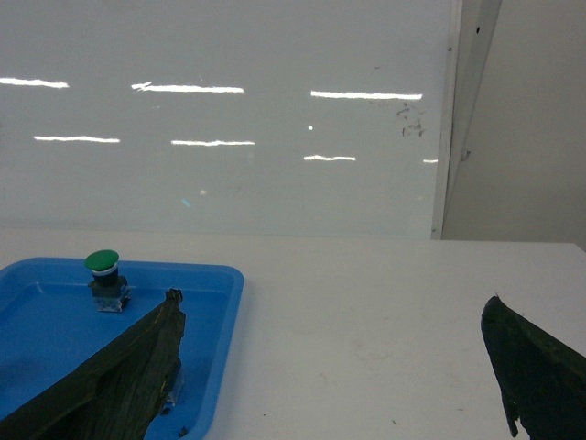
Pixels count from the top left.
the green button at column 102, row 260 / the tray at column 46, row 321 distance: 11.1cm
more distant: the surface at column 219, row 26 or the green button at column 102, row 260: The surface at column 219, row 26
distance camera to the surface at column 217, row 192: 65.5cm
